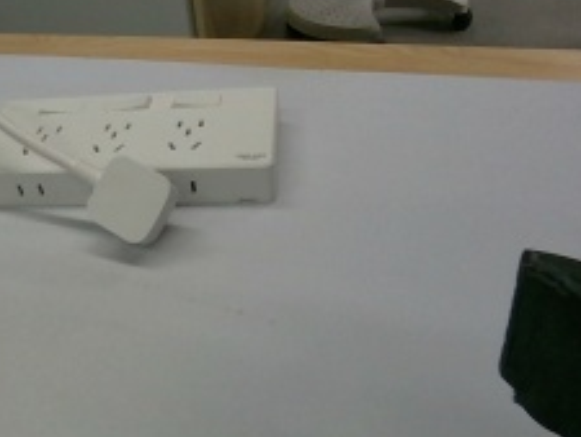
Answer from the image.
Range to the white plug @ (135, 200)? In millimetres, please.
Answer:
About 259 millimetres.
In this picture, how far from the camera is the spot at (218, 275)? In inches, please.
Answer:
About 10.2 inches.
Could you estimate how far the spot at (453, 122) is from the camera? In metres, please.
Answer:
Around 0.357 metres.
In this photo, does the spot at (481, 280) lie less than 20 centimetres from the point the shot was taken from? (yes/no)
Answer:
No
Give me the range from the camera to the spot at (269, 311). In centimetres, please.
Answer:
24.2 centimetres, roughly.
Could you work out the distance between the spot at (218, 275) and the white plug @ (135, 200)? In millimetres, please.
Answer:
Close to 53 millimetres.
